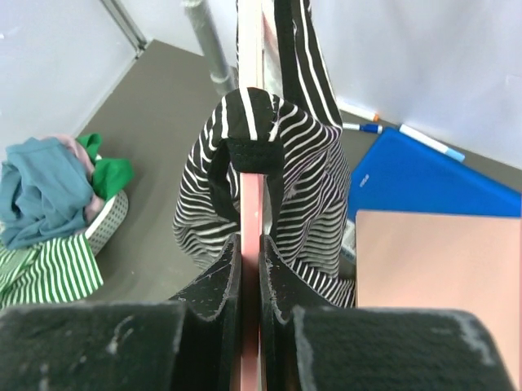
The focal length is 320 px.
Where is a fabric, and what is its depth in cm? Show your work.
Location: (46, 191)
Opposite edges: (46, 139), (46, 239)
Size in the image = 239 - 139 = 100 px
Physical size ≈ 17.0 cm
Distance from the camera = focal length × physical size / size in the image = 320 × 17.0 / 100 = 54.4 cm
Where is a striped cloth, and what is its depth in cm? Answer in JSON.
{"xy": [258, 132], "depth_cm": 11.0}
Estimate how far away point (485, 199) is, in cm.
51.4
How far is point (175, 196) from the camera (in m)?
0.62
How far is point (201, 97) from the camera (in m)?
0.69
